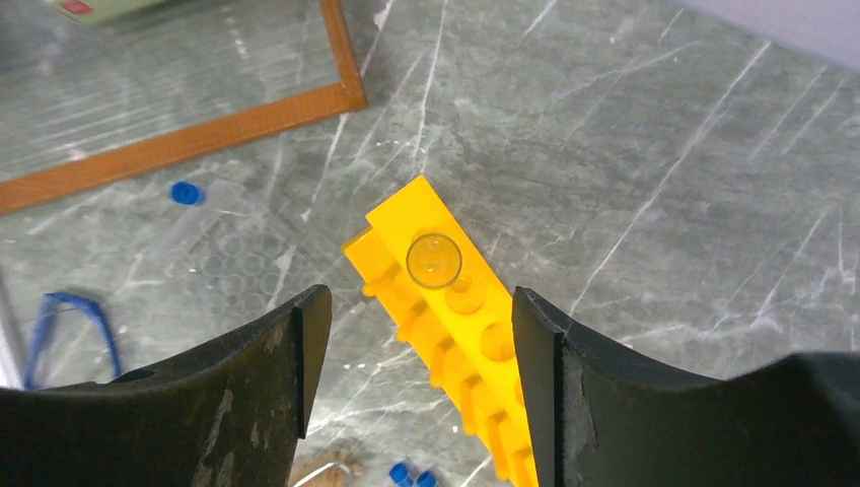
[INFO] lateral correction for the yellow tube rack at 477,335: Right.
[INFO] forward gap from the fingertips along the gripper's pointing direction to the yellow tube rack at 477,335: 33 millimeters.
